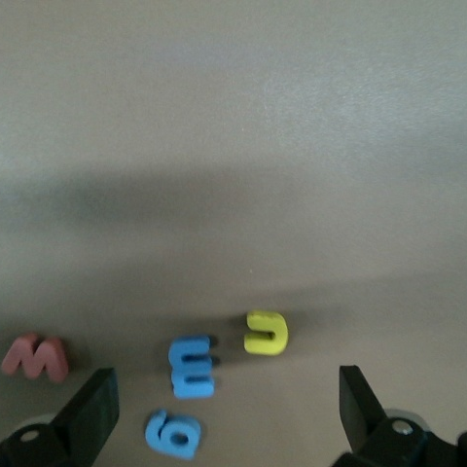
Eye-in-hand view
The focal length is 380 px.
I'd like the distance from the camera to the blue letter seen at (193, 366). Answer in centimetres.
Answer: Looks like 21.8 cm.
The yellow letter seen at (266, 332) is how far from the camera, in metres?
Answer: Maybe 0.225 m.
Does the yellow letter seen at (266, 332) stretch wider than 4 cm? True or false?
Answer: False
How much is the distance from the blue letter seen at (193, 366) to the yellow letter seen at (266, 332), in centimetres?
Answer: 4.7 cm or so.
